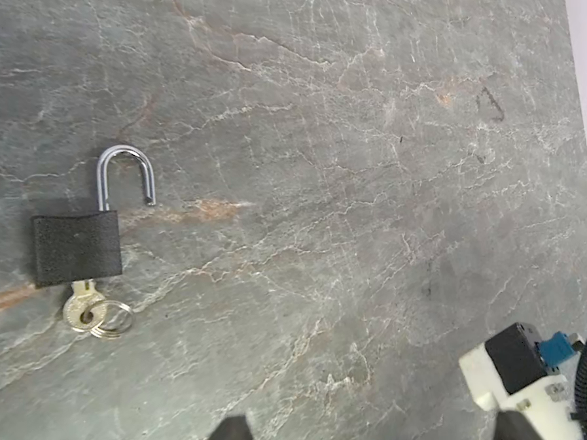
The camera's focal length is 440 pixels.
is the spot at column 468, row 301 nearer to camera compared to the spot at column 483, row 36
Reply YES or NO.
YES
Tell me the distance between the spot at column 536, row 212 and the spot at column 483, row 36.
Going straight from the spot at column 536, row 212 to the spot at column 483, row 36 covers 18.7 centimeters.
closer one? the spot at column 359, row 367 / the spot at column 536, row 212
Weighing the spot at column 359, row 367 against the spot at column 536, row 212 for camera distance, the nearer is the spot at column 359, row 367.
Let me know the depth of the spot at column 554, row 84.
The z-distance from the camera to the spot at column 554, row 84 is 51.3 centimeters.
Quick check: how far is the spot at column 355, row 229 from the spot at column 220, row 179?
A string stretched from the spot at column 355, row 229 to the spot at column 220, row 179 would measure 10.1 centimeters.
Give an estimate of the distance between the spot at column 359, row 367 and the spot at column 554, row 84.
Straight-line distance, the spot at column 359, row 367 to the spot at column 554, row 84: 44.5 centimeters.
